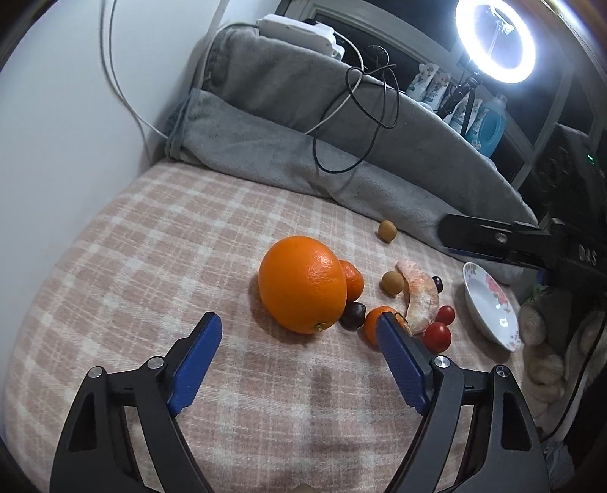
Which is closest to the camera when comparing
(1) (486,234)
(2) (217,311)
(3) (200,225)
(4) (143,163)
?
(1) (486,234)

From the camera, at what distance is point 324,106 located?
29.2 cm

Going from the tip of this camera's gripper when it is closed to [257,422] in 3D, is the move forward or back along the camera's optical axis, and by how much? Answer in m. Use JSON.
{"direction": "back", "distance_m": 0.019}

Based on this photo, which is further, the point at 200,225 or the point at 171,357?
the point at 200,225

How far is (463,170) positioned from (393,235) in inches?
8.19

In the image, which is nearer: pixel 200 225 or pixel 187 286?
pixel 187 286

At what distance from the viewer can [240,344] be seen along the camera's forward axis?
0.146 m

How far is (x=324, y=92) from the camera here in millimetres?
278

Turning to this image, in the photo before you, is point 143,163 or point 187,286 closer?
point 187,286

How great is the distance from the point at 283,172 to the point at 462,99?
465 mm

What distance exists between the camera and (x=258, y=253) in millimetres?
214

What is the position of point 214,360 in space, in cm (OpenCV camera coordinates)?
(-5.4, 6.9, 13.1)

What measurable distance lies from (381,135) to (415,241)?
185 millimetres

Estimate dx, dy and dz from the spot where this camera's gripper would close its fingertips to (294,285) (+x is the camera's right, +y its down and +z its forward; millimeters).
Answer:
(-2, -15, 10)

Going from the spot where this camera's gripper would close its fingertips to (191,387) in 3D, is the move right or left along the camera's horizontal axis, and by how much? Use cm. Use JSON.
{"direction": "left", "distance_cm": 4.0}

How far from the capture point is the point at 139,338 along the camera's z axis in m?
0.119

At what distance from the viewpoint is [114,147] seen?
0.168 metres

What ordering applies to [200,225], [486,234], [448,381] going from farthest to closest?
[200,225] → [486,234] → [448,381]

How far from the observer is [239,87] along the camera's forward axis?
27.1 cm

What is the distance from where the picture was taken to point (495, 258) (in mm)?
89

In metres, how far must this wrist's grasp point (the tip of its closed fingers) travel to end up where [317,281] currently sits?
0.024

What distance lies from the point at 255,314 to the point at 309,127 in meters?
0.282

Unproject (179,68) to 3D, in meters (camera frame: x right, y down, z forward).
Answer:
(-0.161, -0.246, 0.209)

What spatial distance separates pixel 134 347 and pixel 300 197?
268mm

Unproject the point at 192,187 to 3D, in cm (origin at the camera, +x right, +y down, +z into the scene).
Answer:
(-12.5, -7.6, 24.7)

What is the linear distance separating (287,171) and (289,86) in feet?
0.429

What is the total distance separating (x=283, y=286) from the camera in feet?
0.469
